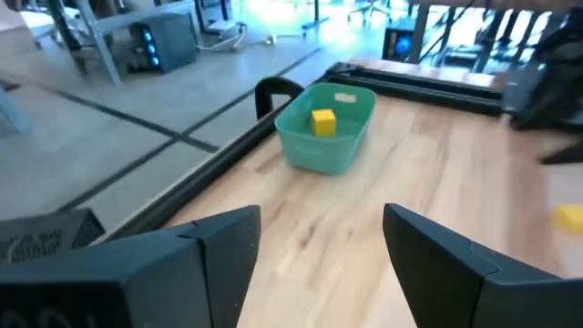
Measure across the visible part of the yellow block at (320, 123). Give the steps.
Actual size ≈ 3.4 cm
Edges: (312, 123), (335, 123)
Size in pixels = 335 − 312 = 23 px
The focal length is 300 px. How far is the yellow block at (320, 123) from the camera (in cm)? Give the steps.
Depth = focal length × actual size ÷ size in pixels = 300 × 3.4 ÷ 23 = 44.3 cm
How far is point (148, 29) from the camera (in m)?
2.714
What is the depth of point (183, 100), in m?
2.442
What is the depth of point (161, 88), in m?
2.673
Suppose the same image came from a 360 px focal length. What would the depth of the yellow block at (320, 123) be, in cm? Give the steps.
Depth = focal length × actual size ÷ size in pixels = 360 × 3.4 ÷ 23 = 53.2 cm
